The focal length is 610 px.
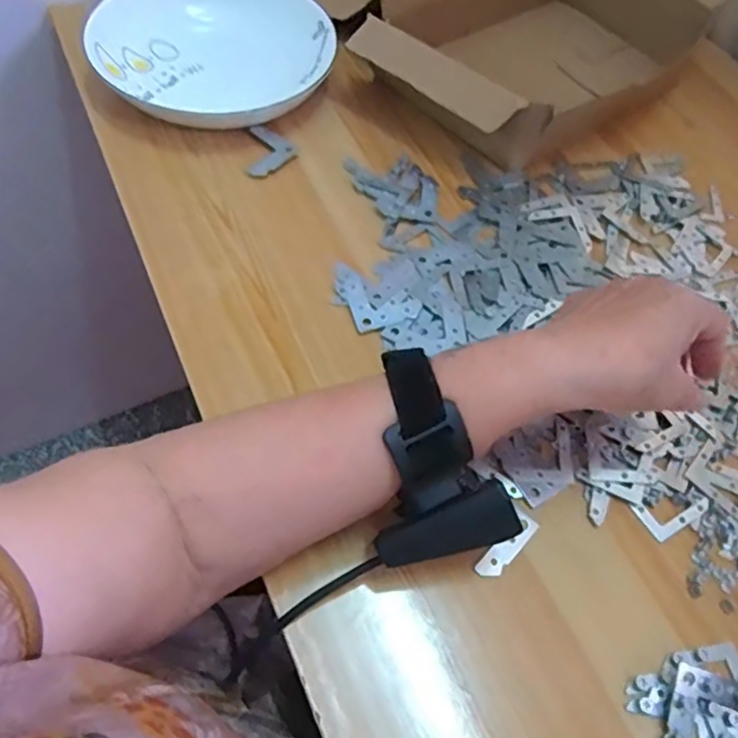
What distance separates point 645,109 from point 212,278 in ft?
1.416

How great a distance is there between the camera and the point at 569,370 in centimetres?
27.4

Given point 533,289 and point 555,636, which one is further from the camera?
point 533,289

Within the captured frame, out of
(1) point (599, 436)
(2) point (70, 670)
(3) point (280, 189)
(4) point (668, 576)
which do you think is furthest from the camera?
(3) point (280, 189)

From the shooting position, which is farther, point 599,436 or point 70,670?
point 599,436

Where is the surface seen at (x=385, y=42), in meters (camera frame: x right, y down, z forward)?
(0.013, -0.271, 0.529)

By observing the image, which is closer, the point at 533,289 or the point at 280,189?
the point at 533,289

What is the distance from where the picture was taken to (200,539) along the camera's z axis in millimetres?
255

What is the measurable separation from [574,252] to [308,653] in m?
0.337

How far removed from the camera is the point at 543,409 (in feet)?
0.922

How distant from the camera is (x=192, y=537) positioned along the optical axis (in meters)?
0.254

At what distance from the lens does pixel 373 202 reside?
484mm

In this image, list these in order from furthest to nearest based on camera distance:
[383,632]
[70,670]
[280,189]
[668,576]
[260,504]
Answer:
[280,189], [668,576], [383,632], [260,504], [70,670]

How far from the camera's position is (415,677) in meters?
0.298

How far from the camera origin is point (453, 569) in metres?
0.329

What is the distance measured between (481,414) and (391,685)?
143mm

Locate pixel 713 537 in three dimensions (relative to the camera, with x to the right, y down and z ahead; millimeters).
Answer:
(199, 98, 351)

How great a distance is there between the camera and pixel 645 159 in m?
0.545

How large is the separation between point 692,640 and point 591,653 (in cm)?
5.5

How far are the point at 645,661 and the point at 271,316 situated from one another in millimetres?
299

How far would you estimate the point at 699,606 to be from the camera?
1.080ft

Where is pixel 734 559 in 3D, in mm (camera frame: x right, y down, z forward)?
(208, 109, 345)

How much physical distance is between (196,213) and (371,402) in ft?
0.864
